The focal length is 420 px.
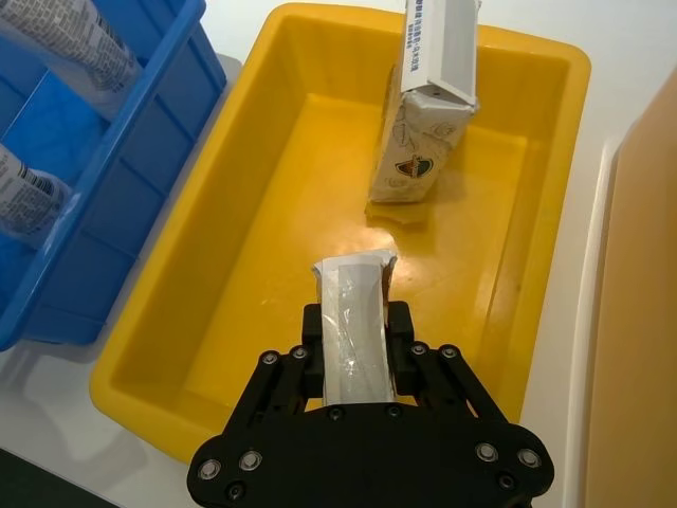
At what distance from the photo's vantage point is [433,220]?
0.854 feet

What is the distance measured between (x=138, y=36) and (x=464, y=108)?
258 millimetres

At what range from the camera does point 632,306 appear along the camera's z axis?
187 millimetres

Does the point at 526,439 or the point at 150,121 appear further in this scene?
the point at 150,121

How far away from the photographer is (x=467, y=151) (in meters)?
0.27

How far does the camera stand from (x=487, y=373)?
199 millimetres

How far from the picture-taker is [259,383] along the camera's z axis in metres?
0.14

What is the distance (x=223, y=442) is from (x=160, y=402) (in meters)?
0.09

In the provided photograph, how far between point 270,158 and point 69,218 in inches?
4.72

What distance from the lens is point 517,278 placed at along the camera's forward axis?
19.1cm

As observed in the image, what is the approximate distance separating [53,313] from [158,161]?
0.361 feet

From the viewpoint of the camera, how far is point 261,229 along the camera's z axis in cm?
27.3

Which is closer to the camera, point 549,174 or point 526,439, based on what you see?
point 526,439

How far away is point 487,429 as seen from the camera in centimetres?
11.4

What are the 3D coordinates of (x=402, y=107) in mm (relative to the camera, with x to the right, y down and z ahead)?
(26, -62, 176)

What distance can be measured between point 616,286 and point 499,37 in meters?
0.14

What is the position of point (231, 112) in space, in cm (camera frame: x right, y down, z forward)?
(-5.9, -7.6, 22.4)

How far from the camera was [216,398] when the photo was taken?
0.797 ft

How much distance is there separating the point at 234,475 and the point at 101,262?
0.19 m

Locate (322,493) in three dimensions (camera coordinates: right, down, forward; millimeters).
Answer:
(-4, 57, 99)

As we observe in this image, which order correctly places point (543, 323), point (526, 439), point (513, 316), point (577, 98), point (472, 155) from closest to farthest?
point (526, 439) → point (513, 316) → point (577, 98) → point (543, 323) → point (472, 155)

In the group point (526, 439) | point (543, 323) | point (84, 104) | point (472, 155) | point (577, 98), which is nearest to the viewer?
point (526, 439)

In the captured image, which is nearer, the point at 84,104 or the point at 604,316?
the point at 604,316
